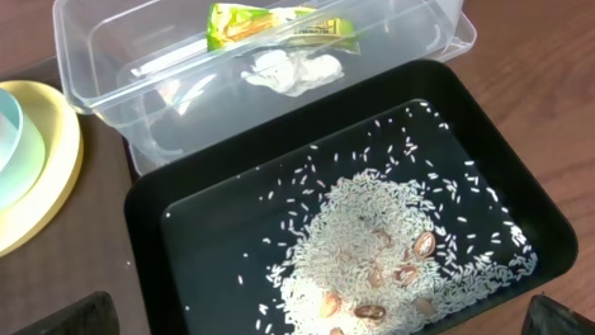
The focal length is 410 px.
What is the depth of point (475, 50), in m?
0.364
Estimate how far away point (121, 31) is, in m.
0.348
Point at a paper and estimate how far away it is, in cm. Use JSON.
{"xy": [289, 70], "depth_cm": 34.1}
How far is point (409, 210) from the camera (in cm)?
30.7
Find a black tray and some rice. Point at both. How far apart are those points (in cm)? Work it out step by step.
Black tray: pixel (523, 227), depth ≈ 28.9 cm
Rice: pixel (369, 258), depth ≈ 29.5 cm
Gap across the image ≈ 11.0 cm
Depth gap = 29.5 − 28.9 = 0.6 cm
Distance = √(gap across the image² + depth gap²) = √(11.0² + 0.6²) = 11.0 cm
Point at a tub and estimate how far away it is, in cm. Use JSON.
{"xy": [103, 29], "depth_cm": 33.7}
